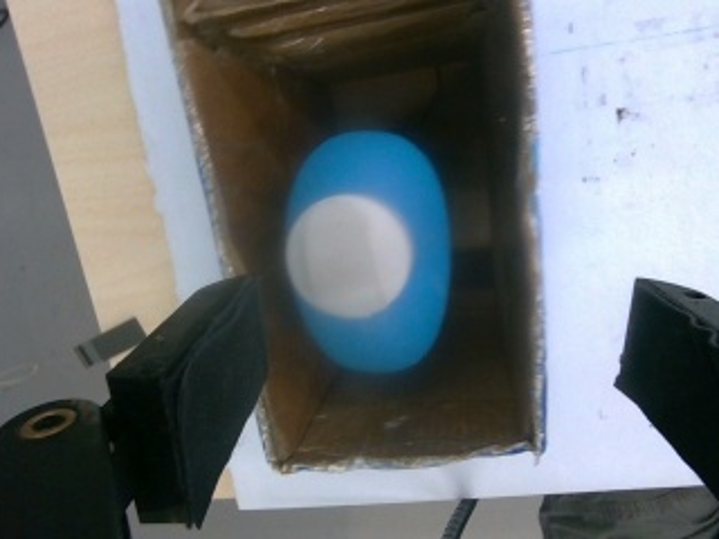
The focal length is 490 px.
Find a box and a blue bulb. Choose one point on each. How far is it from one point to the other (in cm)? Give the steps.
Box: pixel (302, 72), depth: about 23.9 cm
Blue bulb: pixel (367, 221), depth: about 12.1 cm
Gap in the image plane: about 9.3 cm
Depth gap = 23.9 - 12.1 = 11.8 cm
Distance = sqrt(gap in the image plane^2 + depth gap^2) = sqrt(9.3^2 + 11.8^2) = 15.0 cm
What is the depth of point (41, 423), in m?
0.063
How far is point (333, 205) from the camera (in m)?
0.122
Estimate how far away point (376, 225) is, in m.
0.121
